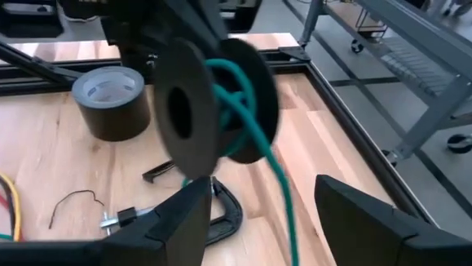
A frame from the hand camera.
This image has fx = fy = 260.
how much do we translate the arm in the plane perpendicular to the gripper's axis to target the black spool seen at x=187, y=104 Answer: 4 centimeters left, 3 centimeters up.
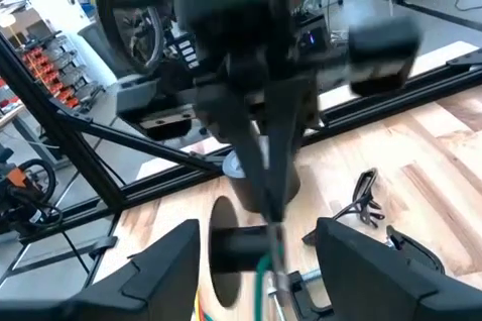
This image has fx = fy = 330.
how much do we translate the arm in the plane perpendicular to the gripper's axis to target the black round spool seen at x=238, y=243 Answer: 0 centimeters left, 4 centimeters down.
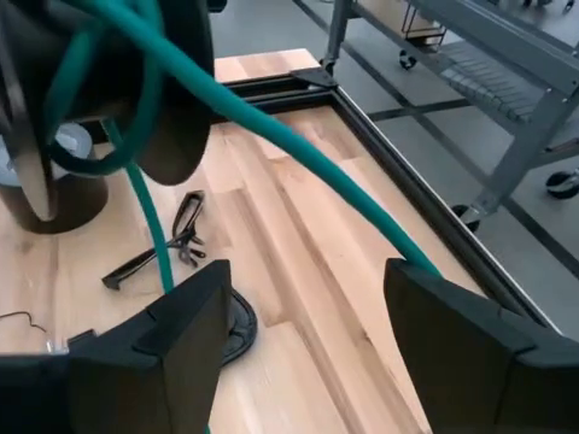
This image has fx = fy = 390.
how much do we translate the arm in the plane perpendicular to the gripper's axis to target the black round spool seen at x=22, y=30 Answer: 6 centimeters left, 6 centimeters up.
